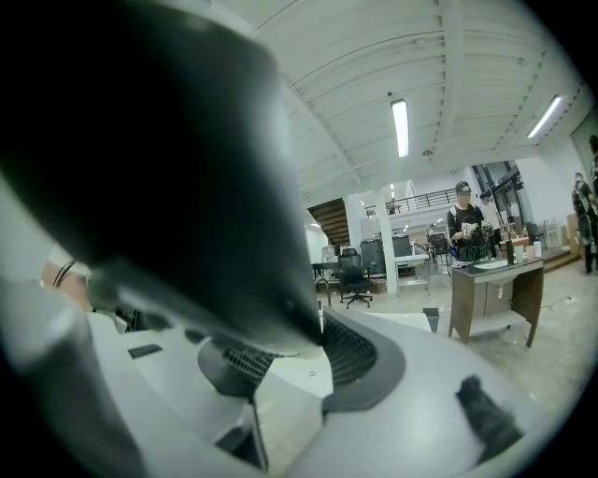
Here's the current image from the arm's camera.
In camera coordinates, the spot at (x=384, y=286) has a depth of 307.9 cm.
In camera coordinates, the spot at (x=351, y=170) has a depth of 275.1 cm.
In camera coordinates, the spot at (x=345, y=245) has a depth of 505.2 cm.
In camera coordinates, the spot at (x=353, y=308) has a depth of 238.9 cm.
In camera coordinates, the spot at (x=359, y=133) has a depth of 195.7 cm.
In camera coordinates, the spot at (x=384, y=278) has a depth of 326.1 cm.
